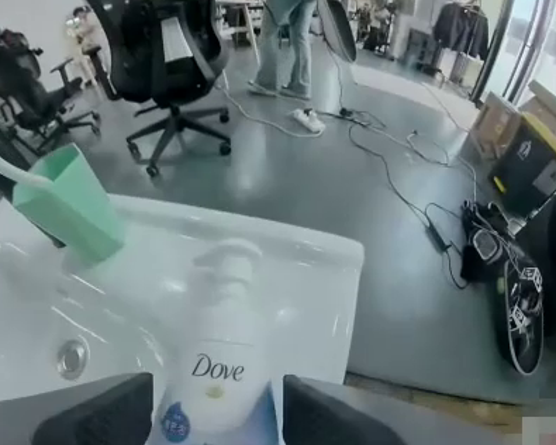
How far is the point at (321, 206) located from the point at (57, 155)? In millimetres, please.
950 millimetres
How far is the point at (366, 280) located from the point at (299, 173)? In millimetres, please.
598 millimetres
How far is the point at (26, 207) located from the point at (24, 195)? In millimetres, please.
11 millimetres
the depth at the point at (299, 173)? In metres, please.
1.113 metres
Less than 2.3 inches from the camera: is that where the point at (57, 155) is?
no
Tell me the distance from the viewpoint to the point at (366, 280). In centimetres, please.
79.4 centimetres
